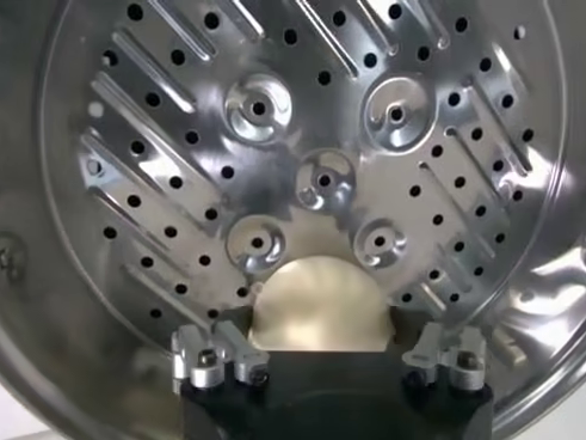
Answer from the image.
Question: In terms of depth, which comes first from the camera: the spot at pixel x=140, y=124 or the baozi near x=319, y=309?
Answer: spot at pixel x=140, y=124

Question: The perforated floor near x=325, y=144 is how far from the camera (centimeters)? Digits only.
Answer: 20.9

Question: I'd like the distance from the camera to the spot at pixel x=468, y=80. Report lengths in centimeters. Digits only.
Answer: 20.4

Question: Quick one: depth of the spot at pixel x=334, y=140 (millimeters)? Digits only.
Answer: 209

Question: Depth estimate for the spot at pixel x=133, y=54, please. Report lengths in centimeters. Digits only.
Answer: 18.2

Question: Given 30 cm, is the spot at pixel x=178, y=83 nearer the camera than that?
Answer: Yep

